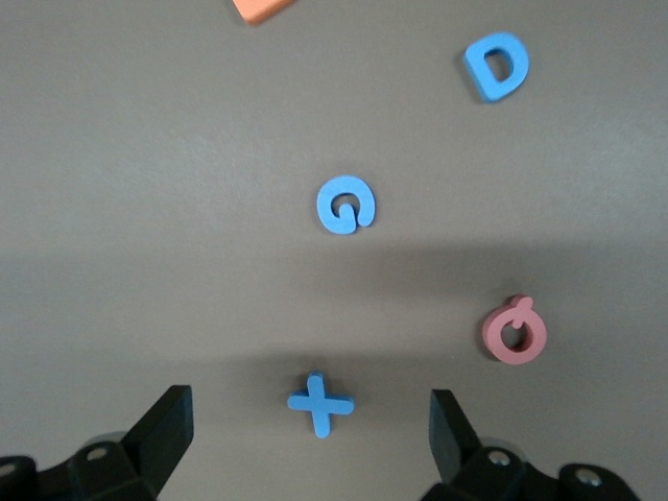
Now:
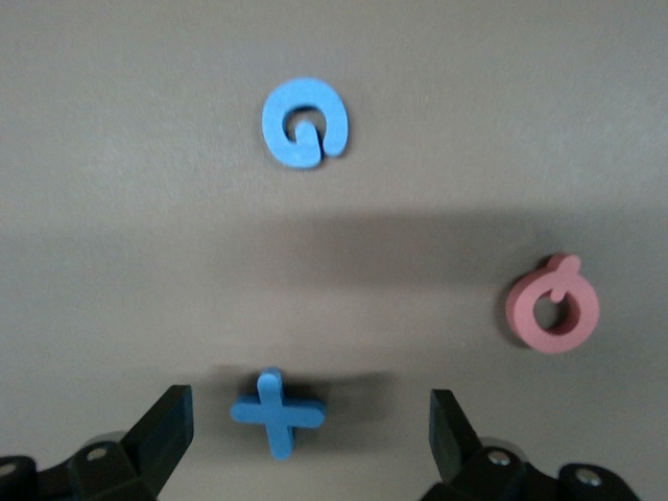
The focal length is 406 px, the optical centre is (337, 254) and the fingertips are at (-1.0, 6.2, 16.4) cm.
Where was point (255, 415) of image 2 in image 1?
[304, 404]
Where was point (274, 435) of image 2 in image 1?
[318, 419]
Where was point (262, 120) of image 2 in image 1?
[317, 202]
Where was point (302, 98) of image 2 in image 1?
[344, 189]
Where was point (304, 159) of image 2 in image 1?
[344, 228]
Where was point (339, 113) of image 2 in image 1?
[369, 198]
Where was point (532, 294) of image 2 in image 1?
[500, 323]
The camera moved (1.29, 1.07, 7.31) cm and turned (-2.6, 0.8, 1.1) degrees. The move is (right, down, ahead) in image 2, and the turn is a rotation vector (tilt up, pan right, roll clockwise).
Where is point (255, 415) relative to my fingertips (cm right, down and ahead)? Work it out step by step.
Same point in image 1: (304, 404)
Lens distortion: small
Without the rotation = (304, 404) rotated by (2.6, -0.8, -1.1) degrees = (302, 384)
Shift in x = 302 - 255 = 47 px
Pixels from centre = 302 - 337 = -35 px
Depth = (focal length × move right - pixels from centre × move ahead) / shift = (406 × 1.29 - (-35) × 7.31) / 47 = (523.74 - (-255.85)) / 47 = 779.59 / 47 = 16.6 cm
Right of the camera = (x - centre x) × depth / focal length = (255 - 337) × 16.6 / 406 = -3.4 cm
Down from the camera = (y - centre y) × depth / focal length = (415 - 254) × 16.6 / 406 = 6.6 cm
Offset = (right, down, depth) - fingertips = (-3.4, 6.6, 16.6) - (-1.0, 6.2, 16.4) = (-2.4, 0.4, 0.2) cm
Is that point where the fingertips would close? maybe
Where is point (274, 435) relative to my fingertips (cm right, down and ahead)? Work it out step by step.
Same point in image 1: (318, 419)
Lens distortion: small
Without the rotation = (318, 419) rotated by (2.6, -0.8, -1.1) degrees = (316, 398)
Shift in x = 316 - 274 = 42 px
Pixels from centre = 316 - 337 = -21 px
Depth = (focal length × move right - pixels from centre × move ahead) / shift = (406 × 1.29 - (-21) × 7.31) / 42 = (523.74 - (-153.51)) / 42 = 677.25 / 42 = 16.1 cm
Right of the camera = (x - centre x) × depth / focal length = (274 - 337) × 16.1 / 406 = -2.5 cm
Down from the camera = (y - centre y) × depth / focal length = (435 - 254) × 16.1 / 406 = 7.2 cm
Offset = (right, down, depth) - fingertips = (-2.5, 7.2, 16.1) - (-1.0, 6.2, 16.4) = (-1.5, 1.0, -0.3) cm
Is that point where the fingertips would close? yes
